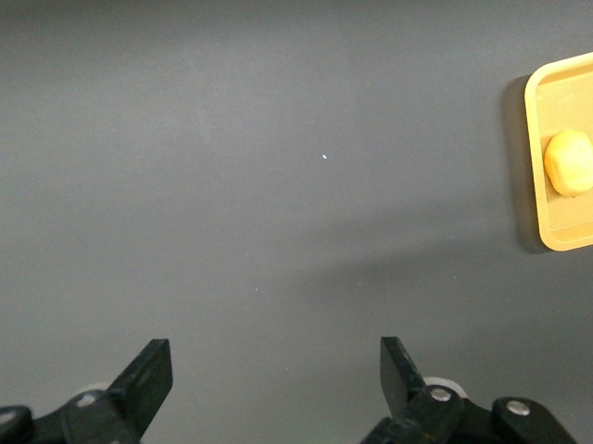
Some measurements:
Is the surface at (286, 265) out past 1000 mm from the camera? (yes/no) no
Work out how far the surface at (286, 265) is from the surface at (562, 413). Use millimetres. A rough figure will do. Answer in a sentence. A straight line from the surface at (286, 265) to the surface at (562, 413) would be 536 mm long.
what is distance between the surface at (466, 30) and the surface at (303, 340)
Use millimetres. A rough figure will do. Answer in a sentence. The estimated distance from the surface at (303, 340) to the surface at (466, 30) is 508 mm.
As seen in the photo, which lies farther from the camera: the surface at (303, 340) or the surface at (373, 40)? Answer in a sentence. Looking at the surface at (303, 340) and the surface at (373, 40), the one further back is the surface at (303, 340).
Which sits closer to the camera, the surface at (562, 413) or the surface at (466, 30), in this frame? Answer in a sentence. The surface at (562, 413) and the surface at (466, 30) differ in depth, and the closer of them is the surface at (466, 30).
